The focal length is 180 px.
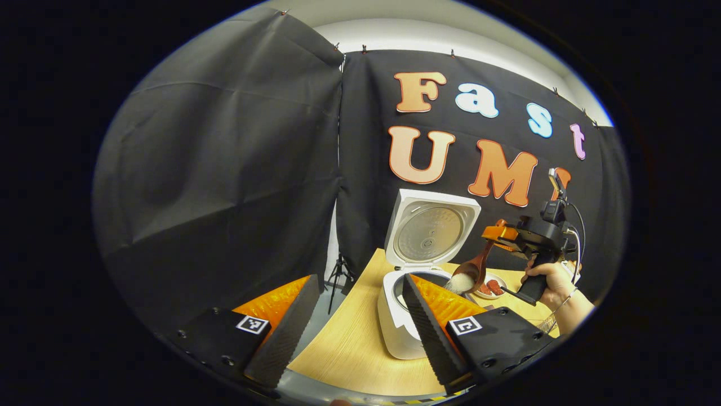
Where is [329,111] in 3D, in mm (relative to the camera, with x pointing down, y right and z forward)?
(-551, -158, 802)

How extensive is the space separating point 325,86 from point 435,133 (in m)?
0.620

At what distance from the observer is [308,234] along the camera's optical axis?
33.15 inches

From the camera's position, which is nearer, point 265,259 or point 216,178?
point 216,178

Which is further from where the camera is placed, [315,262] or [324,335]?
[315,262]

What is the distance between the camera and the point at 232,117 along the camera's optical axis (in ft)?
1.181

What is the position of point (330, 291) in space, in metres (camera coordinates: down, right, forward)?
(0.837, -0.254, 1.380)

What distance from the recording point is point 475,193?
0.754m

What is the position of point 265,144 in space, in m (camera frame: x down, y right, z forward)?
(-0.231, -0.311, 0.505)

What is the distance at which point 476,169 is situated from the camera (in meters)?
0.721

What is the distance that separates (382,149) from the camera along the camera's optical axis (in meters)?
0.922

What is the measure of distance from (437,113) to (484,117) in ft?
0.834

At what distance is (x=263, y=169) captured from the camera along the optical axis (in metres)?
0.526

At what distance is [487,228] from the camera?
310mm

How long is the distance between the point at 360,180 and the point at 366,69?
0.807 meters

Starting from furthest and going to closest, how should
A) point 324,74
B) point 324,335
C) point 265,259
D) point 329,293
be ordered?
point 329,293 → point 324,74 → point 265,259 → point 324,335

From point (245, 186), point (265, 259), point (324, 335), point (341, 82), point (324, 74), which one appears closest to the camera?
point (324, 335)

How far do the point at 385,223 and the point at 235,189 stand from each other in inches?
31.51

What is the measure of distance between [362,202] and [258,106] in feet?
2.598

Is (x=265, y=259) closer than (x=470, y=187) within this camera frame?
Yes

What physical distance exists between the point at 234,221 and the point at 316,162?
49.7 cm

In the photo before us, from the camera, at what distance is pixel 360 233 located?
3.666 feet

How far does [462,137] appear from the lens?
714mm
